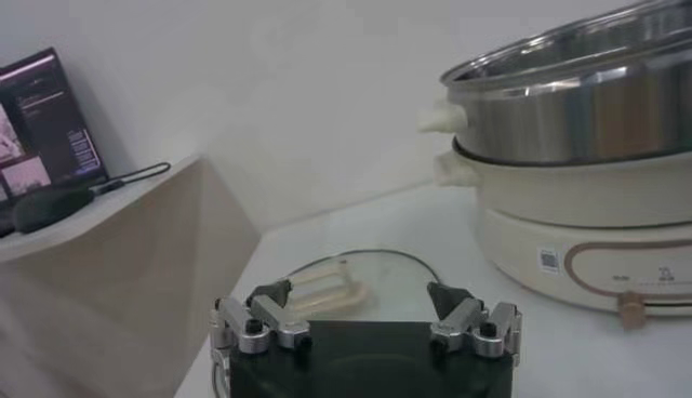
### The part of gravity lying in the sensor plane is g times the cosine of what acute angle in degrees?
21

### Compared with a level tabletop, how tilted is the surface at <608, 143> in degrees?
85

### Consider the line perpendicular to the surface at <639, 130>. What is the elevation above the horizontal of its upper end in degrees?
7

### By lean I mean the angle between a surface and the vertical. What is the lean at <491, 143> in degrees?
2

